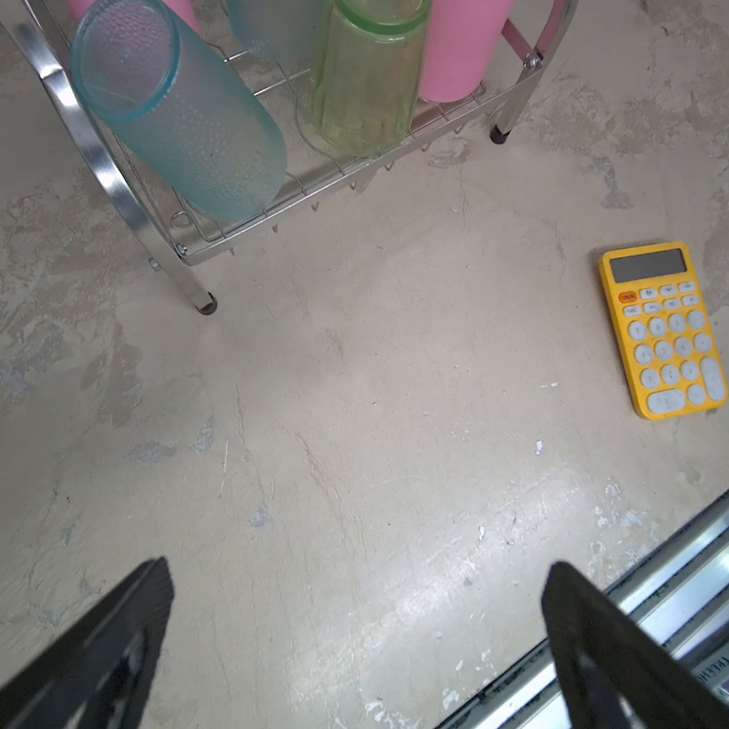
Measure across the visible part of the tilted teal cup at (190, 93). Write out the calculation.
Real span ≈ 6.7 cm
Opposite edges: (134, 153), (224, 59)
Span in pixels = sqrt((224 - 134)^2 + (153 - 59)^2) = 130 px
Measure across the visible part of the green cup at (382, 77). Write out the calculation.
Real span ≈ 6.9 cm
Opposite edges: (316, 68), (420, 83)
Span in pixels = sqrt((420 - 316)^2 + (83 - 68)^2) = 105 px
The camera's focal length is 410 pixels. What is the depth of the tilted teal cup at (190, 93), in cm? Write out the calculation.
Depth = focal length * real span / span in pixels = 410 * 6.7 / 130 = 21.1 cm
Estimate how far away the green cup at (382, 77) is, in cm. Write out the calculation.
Depth = focal length * real span / span in pixels = 410 * 6.9 / 105 = 26.9 cm
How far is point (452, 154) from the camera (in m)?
0.384
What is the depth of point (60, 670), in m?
0.064
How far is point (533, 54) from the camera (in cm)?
30.8
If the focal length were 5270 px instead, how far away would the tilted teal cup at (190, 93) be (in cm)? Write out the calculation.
Depth = focal length * real span / span in pixels = 5270 * 6.7 / 130 = 271.6 cm
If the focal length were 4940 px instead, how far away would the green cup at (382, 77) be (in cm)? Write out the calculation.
Depth = focal length * real span / span in pixels = 4940 * 6.9 / 105 = 324.6 cm
